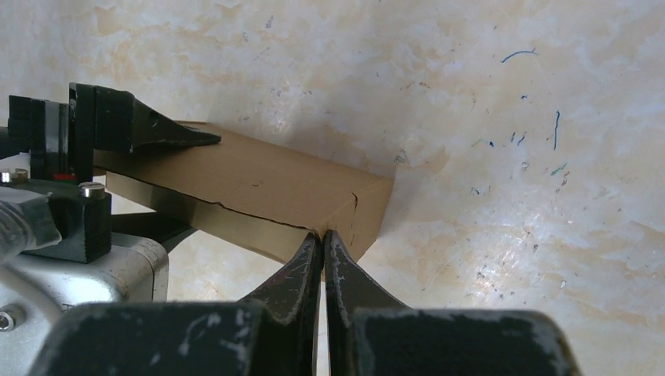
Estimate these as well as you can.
Measured from the camera, the surface at (329, 268) is 4.0 inches away.
The surface at (191, 284) sits 13.6 inches from the camera.
Weighing the box located at (267, 184) against the surface at (354, 47) for camera distance, the nearer is the box located at (267, 184).
The camera's distance to the surface at (467, 268) is greater than its distance to the surface at (586, 114) by 1.5 inches.
The distance from the camera to the surface at (157, 27) is 12.5 inches.
